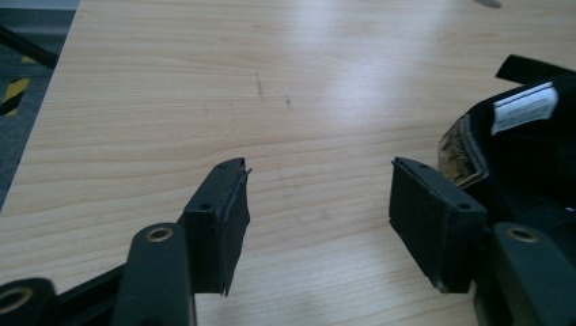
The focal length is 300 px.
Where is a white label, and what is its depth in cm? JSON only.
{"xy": [522, 106], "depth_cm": 13.9}
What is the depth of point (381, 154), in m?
0.213
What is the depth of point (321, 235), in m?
0.166
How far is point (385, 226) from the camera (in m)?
0.176
